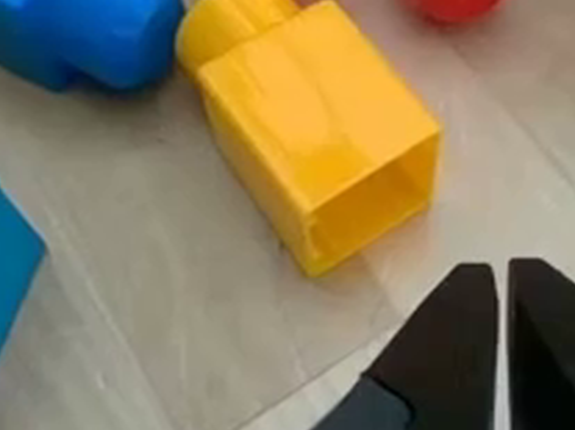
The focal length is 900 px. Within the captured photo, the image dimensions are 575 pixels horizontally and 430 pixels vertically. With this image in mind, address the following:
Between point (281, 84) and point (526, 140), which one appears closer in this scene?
point (281, 84)

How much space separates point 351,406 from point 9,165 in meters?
0.149

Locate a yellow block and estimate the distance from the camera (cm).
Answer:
[318,131], 16.4 cm

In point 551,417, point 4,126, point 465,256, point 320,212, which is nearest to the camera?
point 551,417

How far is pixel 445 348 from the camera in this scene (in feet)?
0.259

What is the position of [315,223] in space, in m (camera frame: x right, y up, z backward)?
(0.006, -0.001, -0.163)

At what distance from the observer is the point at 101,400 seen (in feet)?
0.583

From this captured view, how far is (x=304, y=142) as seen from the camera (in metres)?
0.163

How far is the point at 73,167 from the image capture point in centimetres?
20.0

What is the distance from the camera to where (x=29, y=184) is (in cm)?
19.9

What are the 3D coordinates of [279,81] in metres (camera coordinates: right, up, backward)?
(-0.001, 0.025, -0.169)

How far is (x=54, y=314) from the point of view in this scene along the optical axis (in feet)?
0.611

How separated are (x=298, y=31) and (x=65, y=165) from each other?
61 mm

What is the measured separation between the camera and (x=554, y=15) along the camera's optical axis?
0.208 m

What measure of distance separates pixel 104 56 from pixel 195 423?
7.6 centimetres

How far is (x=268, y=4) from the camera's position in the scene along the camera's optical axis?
182 mm
